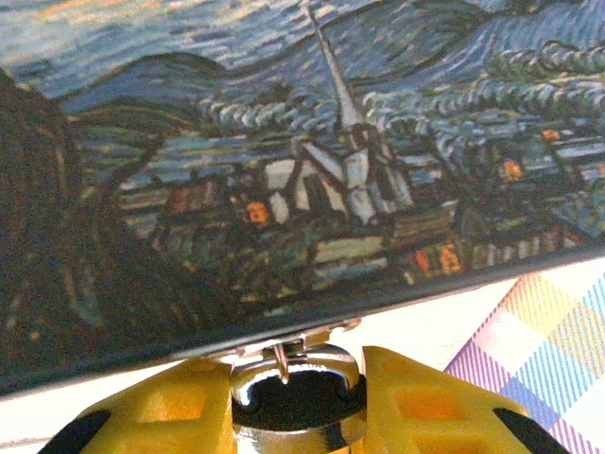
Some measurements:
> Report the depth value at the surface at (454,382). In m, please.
0.071
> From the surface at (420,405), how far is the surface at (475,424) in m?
0.012
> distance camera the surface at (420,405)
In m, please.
0.069
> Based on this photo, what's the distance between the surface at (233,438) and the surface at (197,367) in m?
0.016
